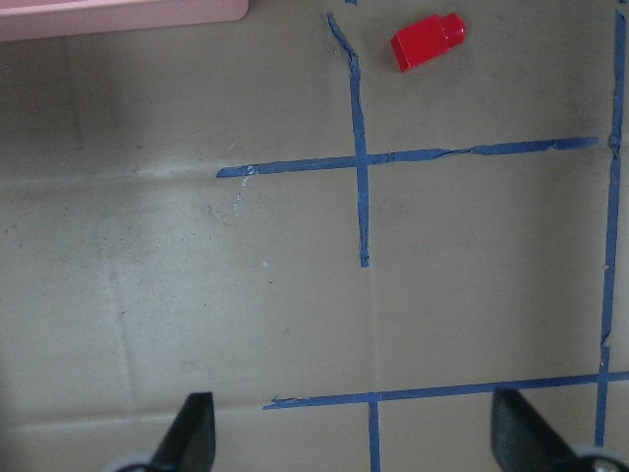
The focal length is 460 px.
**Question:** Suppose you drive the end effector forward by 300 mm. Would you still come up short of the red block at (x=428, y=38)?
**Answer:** Nope

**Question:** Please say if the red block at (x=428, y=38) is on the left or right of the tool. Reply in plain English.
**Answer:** To grasp the red block at (x=428, y=38), the jaws have to slide right.

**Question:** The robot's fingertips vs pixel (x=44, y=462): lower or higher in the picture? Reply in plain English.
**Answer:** The robot's fingertips are higher in the picture.

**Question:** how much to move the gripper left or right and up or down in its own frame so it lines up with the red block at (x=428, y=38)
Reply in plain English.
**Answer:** The in-plane displacement from the gripper axis to the red block at (x=428, y=38) amounts to 79 mm to the right and 194 mm up.

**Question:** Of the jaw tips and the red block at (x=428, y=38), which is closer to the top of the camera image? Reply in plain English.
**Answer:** The red block at (x=428, y=38) is closer to the top edge than the jaw tips.

